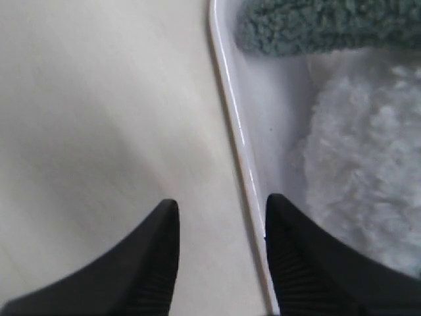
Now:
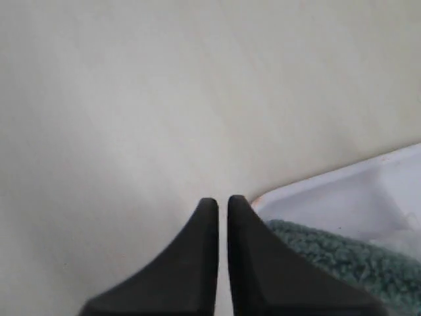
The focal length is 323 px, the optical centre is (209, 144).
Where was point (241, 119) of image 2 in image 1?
out of view
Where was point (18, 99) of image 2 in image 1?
out of view
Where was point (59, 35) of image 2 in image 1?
out of view
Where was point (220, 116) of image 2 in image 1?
out of view
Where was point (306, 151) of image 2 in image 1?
out of view
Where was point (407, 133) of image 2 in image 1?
out of view
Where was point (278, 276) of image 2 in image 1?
on the gripper
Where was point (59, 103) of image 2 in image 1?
out of view
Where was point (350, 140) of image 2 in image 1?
out of view
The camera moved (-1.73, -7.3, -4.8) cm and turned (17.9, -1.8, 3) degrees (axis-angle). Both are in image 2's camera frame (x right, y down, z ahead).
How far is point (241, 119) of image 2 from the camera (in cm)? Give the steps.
Match in image 1: out of view, so can't triangulate
Depth ≈ 23.2 cm
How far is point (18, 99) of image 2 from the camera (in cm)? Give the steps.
Match in image 1: out of view, so can't triangulate
Depth ≈ 19.9 cm
